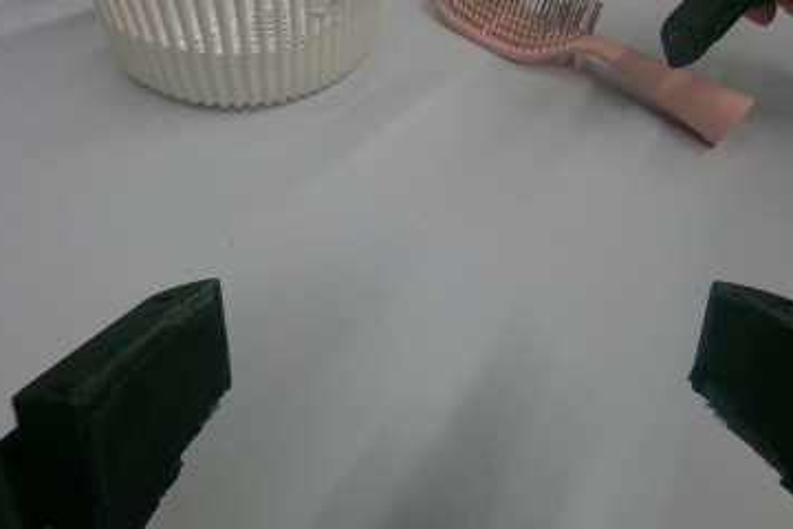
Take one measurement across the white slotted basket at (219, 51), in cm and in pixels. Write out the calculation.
Physical size ≈ 12.7 cm
Edges: (115, 54), (366, 54)
Apparent size = 366 - 115 = 251 px
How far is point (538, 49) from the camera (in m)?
0.319
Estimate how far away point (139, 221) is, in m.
0.194
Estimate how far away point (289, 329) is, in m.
0.172
